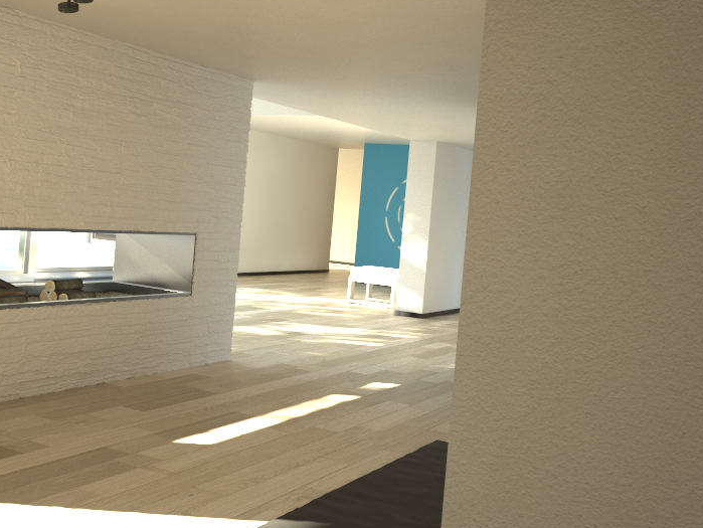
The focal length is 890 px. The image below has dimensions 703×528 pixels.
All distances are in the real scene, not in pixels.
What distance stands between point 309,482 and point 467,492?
210 cm

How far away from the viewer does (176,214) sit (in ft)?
18.1

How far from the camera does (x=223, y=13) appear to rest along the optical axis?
13.0ft

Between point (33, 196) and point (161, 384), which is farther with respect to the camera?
point (161, 384)

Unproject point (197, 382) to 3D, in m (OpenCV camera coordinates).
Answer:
(-0.93, 0.71, 5.37)

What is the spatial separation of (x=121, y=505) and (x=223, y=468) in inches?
24.8

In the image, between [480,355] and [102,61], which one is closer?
[480,355]

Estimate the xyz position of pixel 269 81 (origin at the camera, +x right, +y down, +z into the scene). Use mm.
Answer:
(-571, -1262, 6103)

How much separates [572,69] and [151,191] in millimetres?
4052

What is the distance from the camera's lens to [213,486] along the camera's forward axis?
11.4 feet

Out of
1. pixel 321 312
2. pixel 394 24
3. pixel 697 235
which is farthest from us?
pixel 321 312

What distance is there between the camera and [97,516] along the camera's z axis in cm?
303

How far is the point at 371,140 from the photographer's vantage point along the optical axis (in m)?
13.4

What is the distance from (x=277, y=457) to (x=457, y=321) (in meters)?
6.17

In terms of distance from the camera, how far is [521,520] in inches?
63.0

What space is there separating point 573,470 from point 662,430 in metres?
0.16

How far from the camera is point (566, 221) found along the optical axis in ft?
5.10

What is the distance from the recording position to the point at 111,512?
3082 mm

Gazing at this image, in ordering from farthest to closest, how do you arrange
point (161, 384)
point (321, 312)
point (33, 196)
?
1. point (321, 312)
2. point (161, 384)
3. point (33, 196)

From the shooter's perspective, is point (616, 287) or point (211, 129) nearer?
point (616, 287)

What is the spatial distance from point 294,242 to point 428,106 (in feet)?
26.4

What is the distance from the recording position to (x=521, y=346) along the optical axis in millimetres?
1593

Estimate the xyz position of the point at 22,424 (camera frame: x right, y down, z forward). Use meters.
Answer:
(-1.51, 0.74, 4.06)
